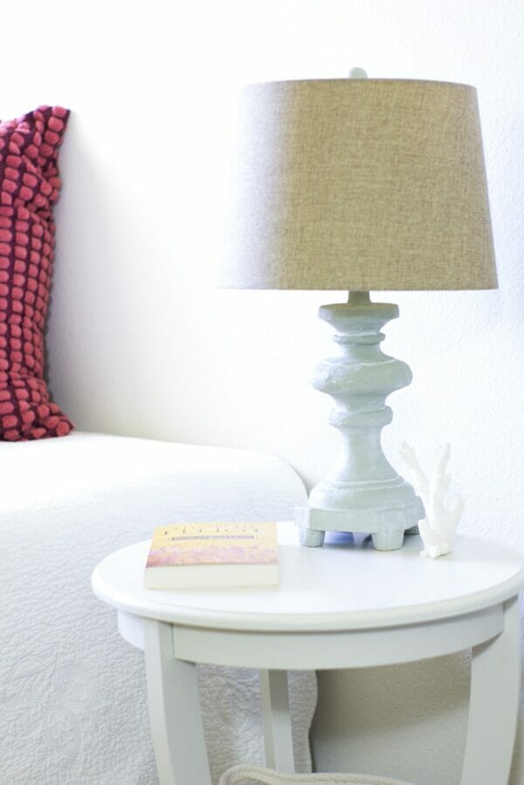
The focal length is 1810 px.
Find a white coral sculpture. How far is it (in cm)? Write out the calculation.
Position in the image: (435, 502)
Opposite edges: (404, 441), (444, 555)
Size in pixels = sqrt((444 - 404)^2 + (555 - 441)^2) = 121 px
Real size: about 14.1 cm
Distance from the camera = focal length * real size / size in pixels = 1810 * 14.1 / 121 = 210.9 cm
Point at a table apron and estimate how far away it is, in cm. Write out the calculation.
Position in the image: (325, 642)
Opposite edges: (128, 642), (500, 631)
Size in pixels = sqrt((500 - 128)^2 + (642 - 631)^2) = 372 px
Real size: about 40.2 cm
Distance from the camera = focal length * real size / size in pixels = 1810 * 40.2 / 372 = 195.6 cm
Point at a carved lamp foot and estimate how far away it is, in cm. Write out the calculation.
Position in the image: (360, 433)
Opposite edges: (360, 292), (377, 549)
Size in pixels = sqrt((377 - 360)^2 + (549 - 292)^2) = 258 px
Real size: about 30.7 cm
Distance from the camera = focal length * real size / size in pixels = 1810 * 30.7 / 258 = 215.4 cm
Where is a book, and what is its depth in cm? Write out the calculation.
Position in the image: (213, 556)
Opposite edges: (147, 561), (278, 552)
Size in pixels = sqrt((278 - 147)^2 + (561 - 552)^2) = 131 px
Real size: about 14.8 cm
Distance from the camera = focal length * real size / size in pixels = 1810 * 14.8 / 131 = 204.5 cm
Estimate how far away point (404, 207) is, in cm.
199.2
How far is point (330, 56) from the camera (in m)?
2.485
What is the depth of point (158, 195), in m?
2.794
